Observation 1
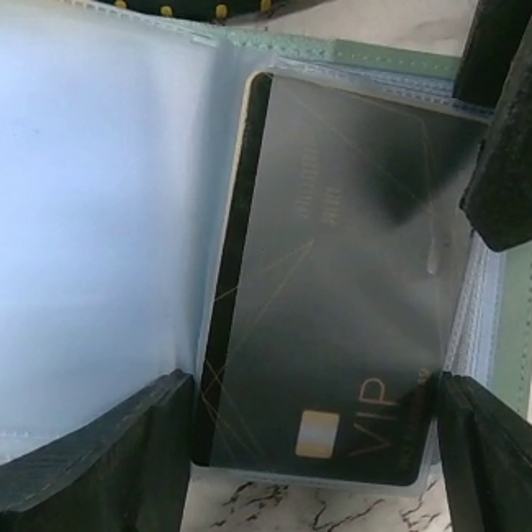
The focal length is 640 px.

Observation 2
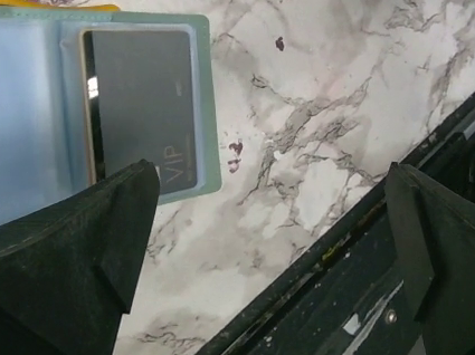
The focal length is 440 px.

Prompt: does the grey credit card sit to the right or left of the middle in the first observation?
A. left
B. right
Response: B. right

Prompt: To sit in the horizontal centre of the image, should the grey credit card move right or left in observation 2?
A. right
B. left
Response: A. right

